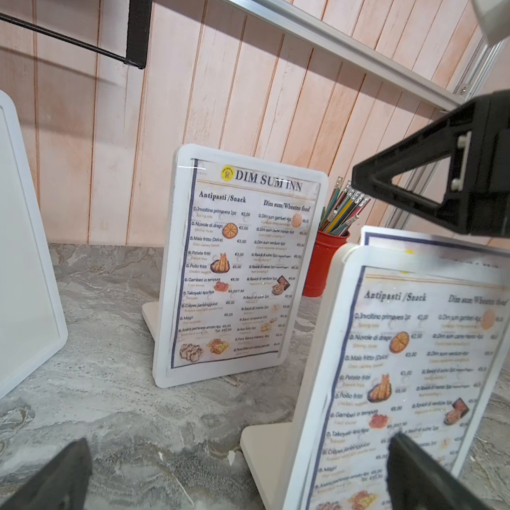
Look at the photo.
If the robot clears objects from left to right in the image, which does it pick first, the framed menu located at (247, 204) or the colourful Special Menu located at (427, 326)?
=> the framed menu
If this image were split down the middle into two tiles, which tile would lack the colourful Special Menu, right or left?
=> left
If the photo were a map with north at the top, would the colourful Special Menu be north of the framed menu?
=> no
